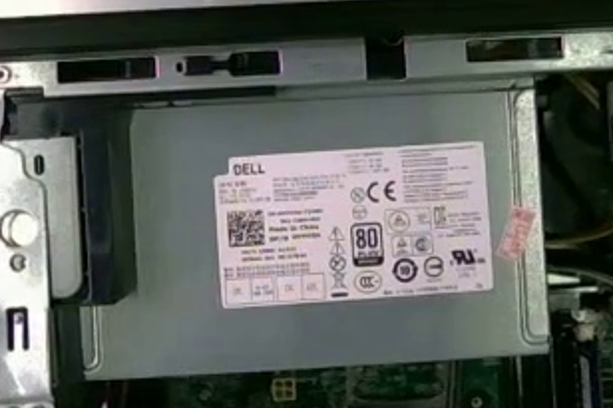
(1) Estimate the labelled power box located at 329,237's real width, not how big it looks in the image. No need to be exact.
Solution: around 7 centimetres
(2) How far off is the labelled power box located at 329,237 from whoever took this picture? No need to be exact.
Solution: around 22 centimetres
